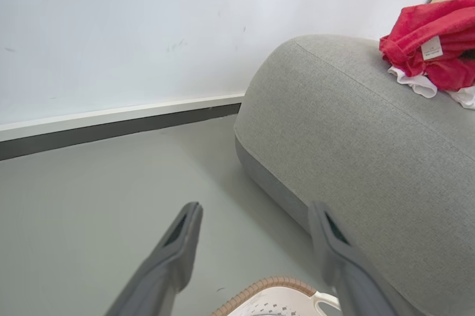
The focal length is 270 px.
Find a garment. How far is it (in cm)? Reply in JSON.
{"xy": [462, 20], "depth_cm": 33.5}
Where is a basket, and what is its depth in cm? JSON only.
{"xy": [278, 295], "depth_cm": 32.2}
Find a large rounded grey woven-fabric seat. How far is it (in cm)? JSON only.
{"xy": [433, 175], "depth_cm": 35.4}
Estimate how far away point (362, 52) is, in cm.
44.4
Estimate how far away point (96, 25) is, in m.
0.423
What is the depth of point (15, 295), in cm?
33.2
